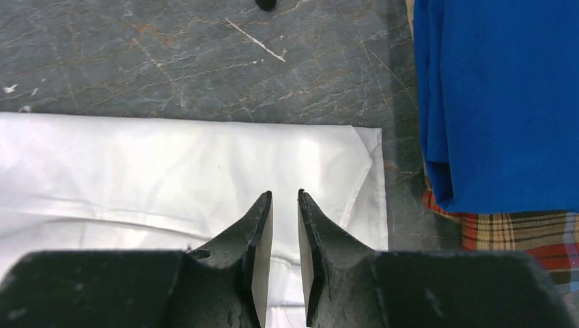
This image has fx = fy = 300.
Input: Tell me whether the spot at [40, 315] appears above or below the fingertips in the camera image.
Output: below
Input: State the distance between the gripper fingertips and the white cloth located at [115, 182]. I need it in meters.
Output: 0.182 m
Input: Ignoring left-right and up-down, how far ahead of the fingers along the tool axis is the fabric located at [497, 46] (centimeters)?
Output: 9.5 cm
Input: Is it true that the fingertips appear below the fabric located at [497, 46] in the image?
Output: yes
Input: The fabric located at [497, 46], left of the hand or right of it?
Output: right
